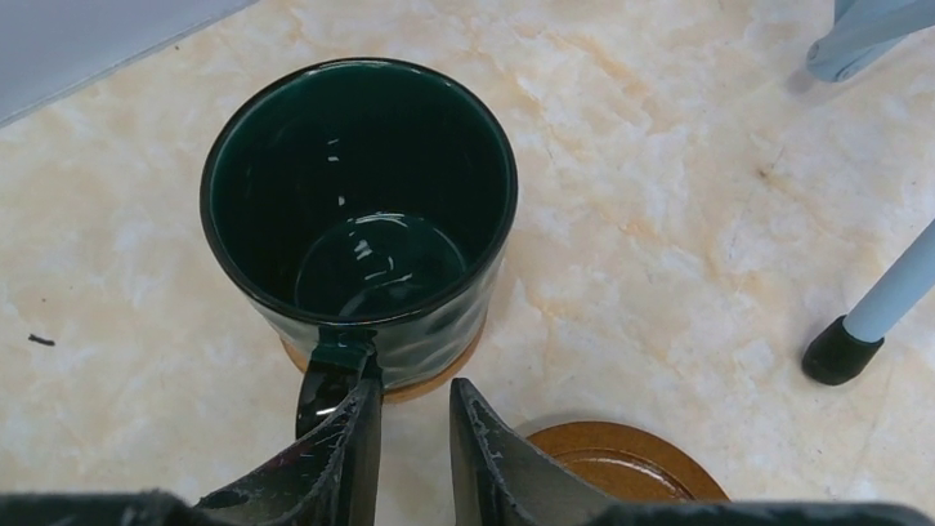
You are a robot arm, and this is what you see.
In which direction and by how much should the end effector translate sideways to align with the brown coaster at <613, 454>? Report lengths in centimeters. Reply in plain English.

It comes to 7.3 centimeters right.

Is the dark green cup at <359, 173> positioned to the left or right of the gripper in this frame? Reply in plain English.

For the dark green cup, it's left.

How far does the dark green cup lie from the point of view of this shot? Report lengths in centimeters. Reply in plain English.

Close to 20.6 centimeters.

